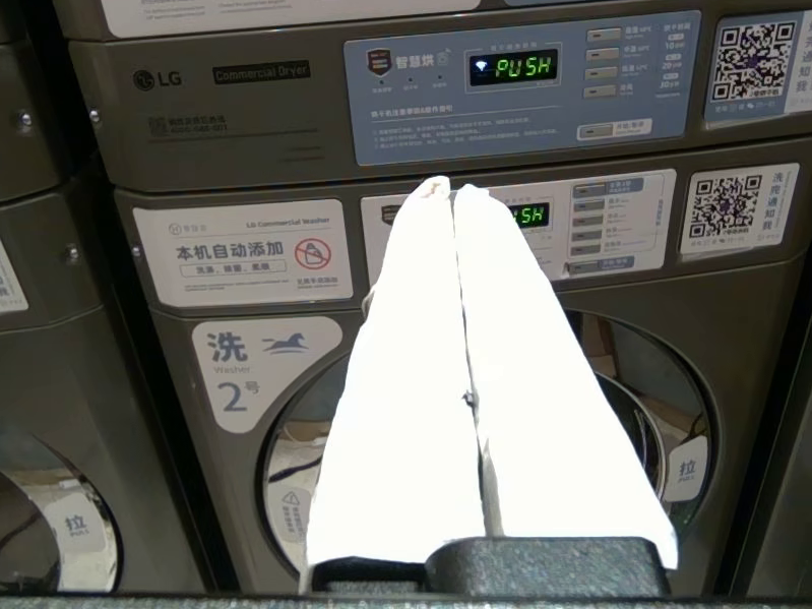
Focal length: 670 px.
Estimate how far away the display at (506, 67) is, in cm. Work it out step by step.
Actual size ≈ 6.9 cm
Opposite edges: (469, 71), (556, 63)
Size in the image = √((556 − 469)² + (71 − 63)²) = 87 px
Depth = focal length × actual size ÷ size in the image = 670 × 6.9 ÷ 87 = 53.1 cm
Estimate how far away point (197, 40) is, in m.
0.50
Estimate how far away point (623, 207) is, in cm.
59.3
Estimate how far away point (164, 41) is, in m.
0.50
